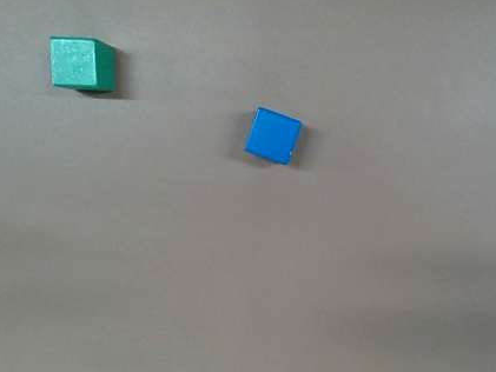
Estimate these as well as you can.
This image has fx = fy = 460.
From the image, the width of the blue block at (273, 134) is estimated at 5.1 centimeters.
The Euclidean distance from the green cube at (83, 61) to the blue block at (273, 134) measures 21.4 centimeters.
The physical width of the green cube at (83, 61) comes out to 6.4 centimeters.
